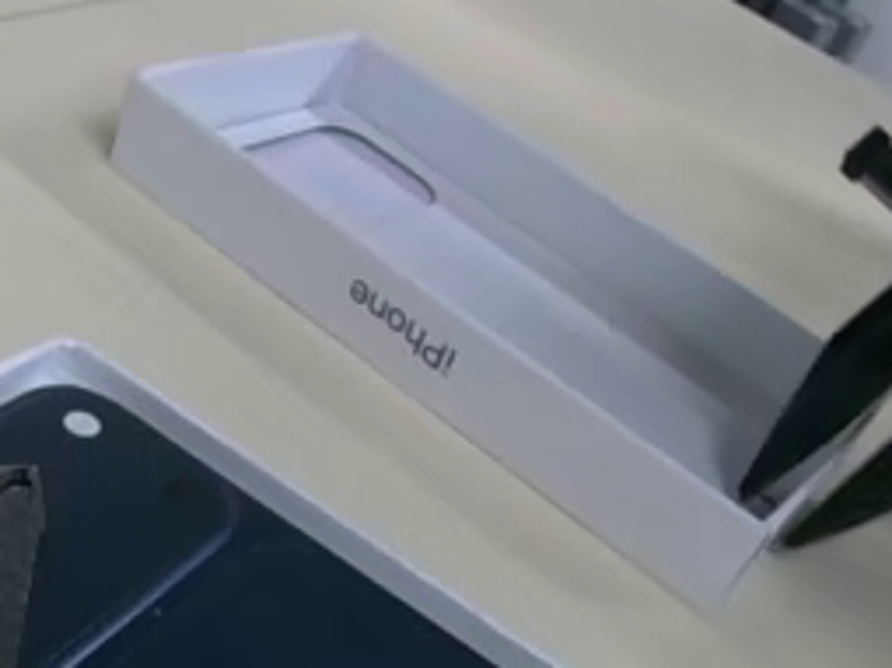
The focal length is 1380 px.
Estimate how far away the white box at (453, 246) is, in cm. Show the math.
True size ≈ 17.6 cm
Edges: (207, 61), (803, 508)
Size in pixels = √((803 − 207)² + (508 − 61)²) = 745 px
Depth = focal length × true size / size in pixels = 1380 × 17.6 / 745 = 32.6 cm
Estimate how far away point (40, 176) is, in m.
0.308
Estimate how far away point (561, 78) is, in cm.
49.5
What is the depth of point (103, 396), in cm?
22.9
